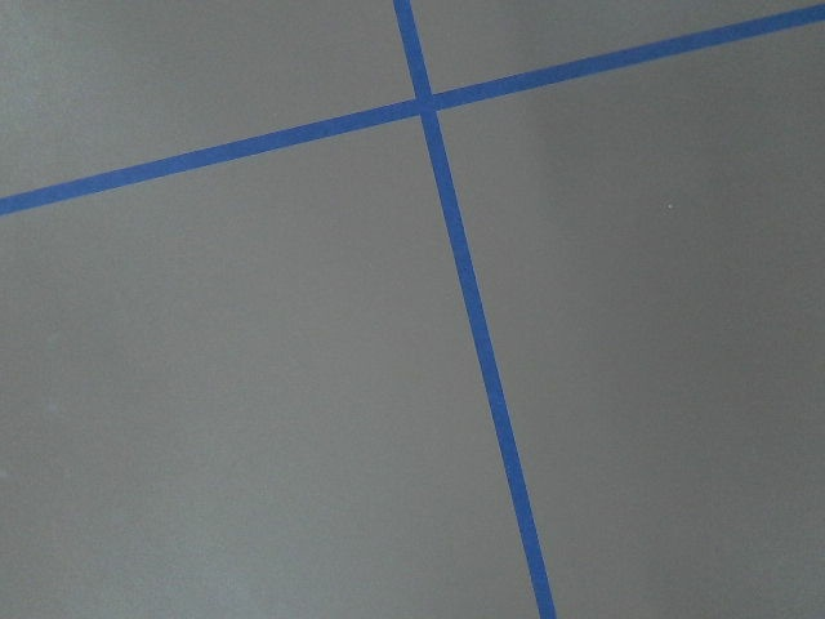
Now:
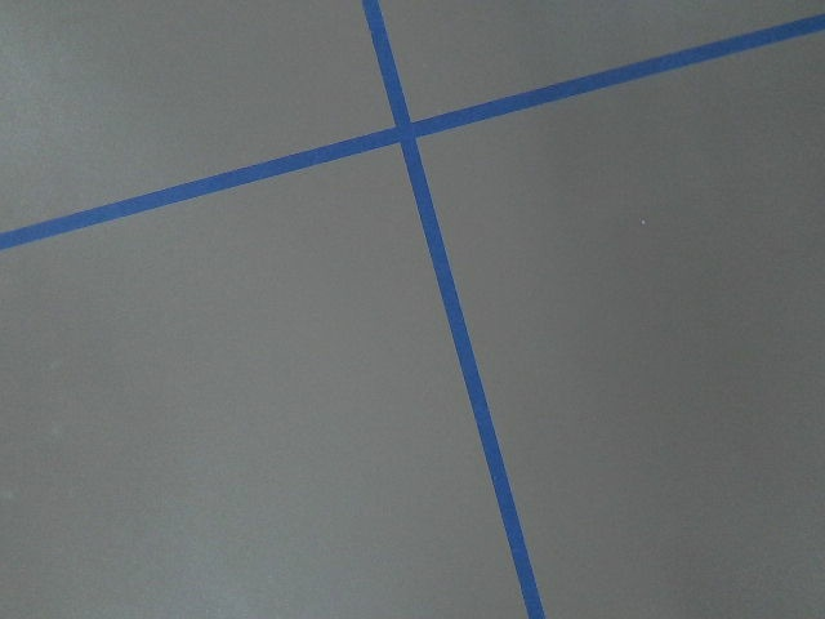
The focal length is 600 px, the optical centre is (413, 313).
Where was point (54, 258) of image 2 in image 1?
[54, 227]
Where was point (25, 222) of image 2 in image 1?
[23, 188]
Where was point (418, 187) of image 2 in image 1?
[438, 163]
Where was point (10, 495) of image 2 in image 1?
[4, 474]
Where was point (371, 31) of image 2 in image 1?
out of view
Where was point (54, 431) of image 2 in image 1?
[51, 408]
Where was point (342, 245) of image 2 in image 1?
[356, 222]
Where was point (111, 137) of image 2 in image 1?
[116, 100]
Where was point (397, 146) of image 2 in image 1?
[417, 119]
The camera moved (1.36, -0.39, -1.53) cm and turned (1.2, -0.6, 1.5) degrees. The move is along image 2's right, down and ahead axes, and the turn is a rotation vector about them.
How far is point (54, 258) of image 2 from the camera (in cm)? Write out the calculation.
Same point in image 1: (54, 227)
Lens distortion: small
With the camera's turn undone = (54, 227) rotated by (-1.2, 0.6, -1.5) degrees = (61, 250)
Parallax in y = 250 - 258 = -8 px, too small to triangulate
Depth: about 37.8 cm
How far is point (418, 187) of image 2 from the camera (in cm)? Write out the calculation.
Same point in image 1: (438, 163)
Lens distortion: small
With the camera's turn undone = (438, 163) rotated by (-1.2, 0.6, -1.5) degrees = (440, 176)
Parallax in x = 440 - 418 = 22 px
Pixels from centre = 440 - 413 = 27 px
Depth = (focal length * move right - pixels from centre * move ahead) / parallax = (600 * 1.36 - 27 * (-1.53)) / 22 = (816 - (-41.31)) / 22 = 857.31 / 22 = 39.0 cm
